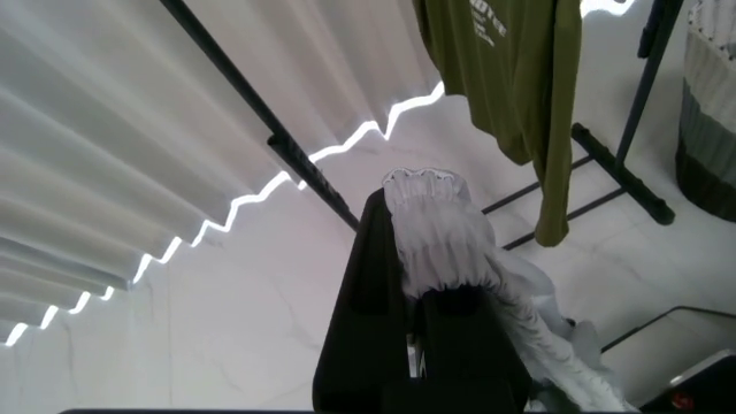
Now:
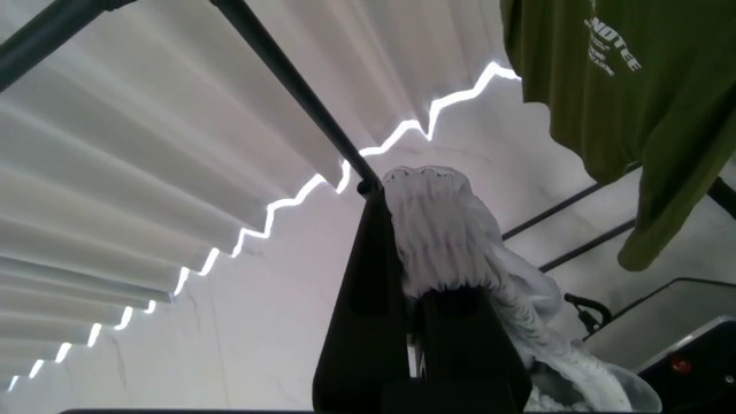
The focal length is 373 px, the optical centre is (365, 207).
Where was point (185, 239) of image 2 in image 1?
[146, 225]
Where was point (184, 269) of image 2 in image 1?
[146, 256]
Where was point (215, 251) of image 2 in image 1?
[177, 240]
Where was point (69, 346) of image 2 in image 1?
[24, 328]
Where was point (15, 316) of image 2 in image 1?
out of view
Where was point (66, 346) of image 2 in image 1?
[20, 327]
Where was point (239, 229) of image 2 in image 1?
[202, 221]
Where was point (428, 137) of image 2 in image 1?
[385, 138]
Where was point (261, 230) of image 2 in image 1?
[223, 224]
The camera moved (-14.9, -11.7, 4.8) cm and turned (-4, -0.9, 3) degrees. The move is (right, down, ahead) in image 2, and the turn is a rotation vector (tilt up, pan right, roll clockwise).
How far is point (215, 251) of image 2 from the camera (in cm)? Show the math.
Same point in image 1: (177, 240)
Lens distortion: small
Without the rotation = (177, 240) rotated by (4, 0.9, -3) degrees = (186, 223)
Parallax in x = 186 - 215 = -29 px
Pixels from centre = 186 - 365 = -179 px
Depth = (focal length · move right - pixels from centre · move ahead) / parallax = (373 · (-14.9) - (-179) · 4.8) / (-29) = (-5557.7 - (-859.2)) / (-29) = -4698.5 / (-29) = 162.0 cm
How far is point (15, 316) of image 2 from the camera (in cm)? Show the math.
Same point in image 1: out of view, so can't triangulate
Depth ≈ 141.4 cm
